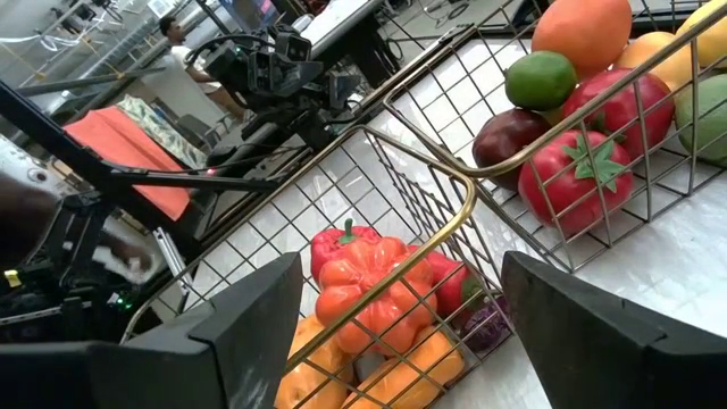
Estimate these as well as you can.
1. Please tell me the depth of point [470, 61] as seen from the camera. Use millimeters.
It's roughly 648 mm from the lens.
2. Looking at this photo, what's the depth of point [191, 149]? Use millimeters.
4376 mm.
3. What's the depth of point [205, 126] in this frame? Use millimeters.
Roughly 4441 mm from the viewpoint.
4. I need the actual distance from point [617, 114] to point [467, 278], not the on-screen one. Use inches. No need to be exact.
The distance is about 6 in.
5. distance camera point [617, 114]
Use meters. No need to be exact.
Somewhere near 0.25 m.
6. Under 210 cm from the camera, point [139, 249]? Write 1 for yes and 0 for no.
1
